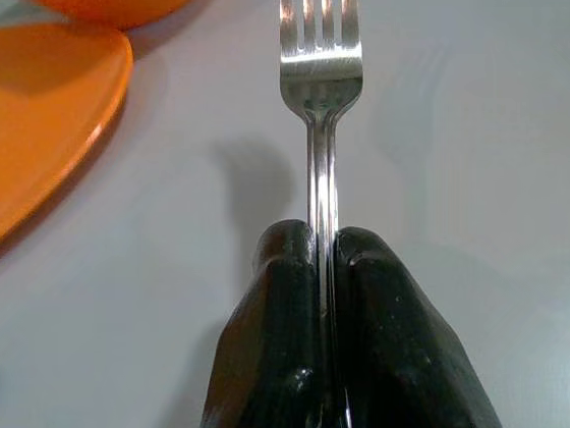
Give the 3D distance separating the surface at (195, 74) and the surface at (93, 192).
7.4 centimetres

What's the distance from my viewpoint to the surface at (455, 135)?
14.2 centimetres

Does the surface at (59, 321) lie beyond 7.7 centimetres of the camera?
yes

